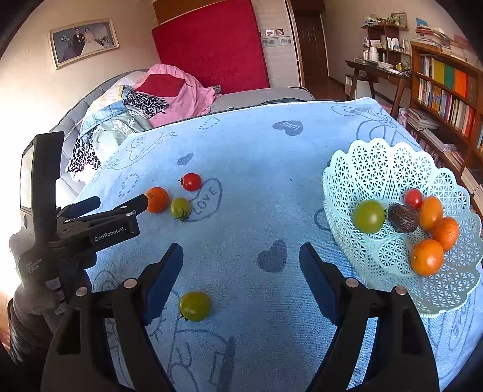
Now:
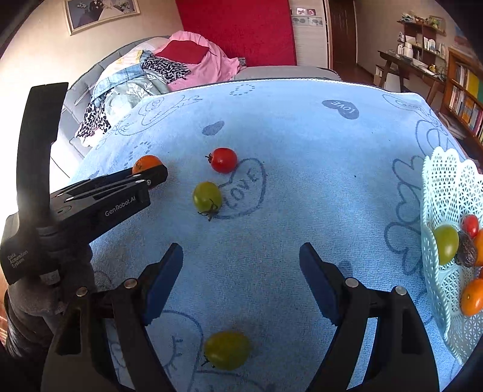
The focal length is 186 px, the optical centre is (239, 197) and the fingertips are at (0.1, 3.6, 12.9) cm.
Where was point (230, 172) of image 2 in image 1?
[196, 190]
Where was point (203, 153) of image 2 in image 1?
[177, 178]
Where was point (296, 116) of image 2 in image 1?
[249, 142]
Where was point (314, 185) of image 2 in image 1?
[257, 191]
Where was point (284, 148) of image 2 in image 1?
[237, 168]
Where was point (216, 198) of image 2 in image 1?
[186, 208]
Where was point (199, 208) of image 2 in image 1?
[174, 216]
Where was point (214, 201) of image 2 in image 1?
[184, 209]
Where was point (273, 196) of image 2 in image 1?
[226, 203]
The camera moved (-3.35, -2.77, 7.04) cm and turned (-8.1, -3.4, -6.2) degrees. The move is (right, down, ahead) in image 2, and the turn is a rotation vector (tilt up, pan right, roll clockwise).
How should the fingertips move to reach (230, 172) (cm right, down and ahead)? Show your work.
Match in image 1: (196, 190)
Lens distortion: small
With the camera's turn undone = (196, 190) rotated by (8.1, 3.4, 6.2) degrees = (209, 160)
Shift in x = 209 - 230 = -21 px
Pixels from centre = 209 - 239 = -30 px
Depth = (focal length × move right - pixels from centre × move ahead) / shift = (186 × (-3.35) - (-30) × 7.04) / (-21) = (-623.1 - (-211.2)) / (-21) = -411.9 / (-21) = 19.6 cm
Right of the camera = (x - centre x) × depth / focal length = (230 - 239) × 19.6 / 186 = -0.9 cm
Down from the camera = (y - centre y) × depth / focal length = (172 - 197) × 19.6 / 186 = -2.6 cm
From the fingertips = (right, down, depth) - fingertips = (-0.9, -2.6, 19.6) - (0.1, 3.6, 12.9) = (-1.0, -6.2, 6.7) cm
If I closed now, would that point be between the fingertips? no
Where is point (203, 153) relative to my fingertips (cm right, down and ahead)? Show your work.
Match in image 1: (177, 178)
Lens distortion: too large to triangulate
Depth by eye ≈ 23.1 cm
Right of the camera ≈ -4.5 cm
Down from the camera ≈ -5.8 cm
From the fingertips = (right, down, depth) - fingertips = (-4.5, -5.8, 23.1) - (0.1, 3.6, 12.9) = (-4.6, -9.4, 10.2) cm
If I closed now, would that point be between the fingertips? no
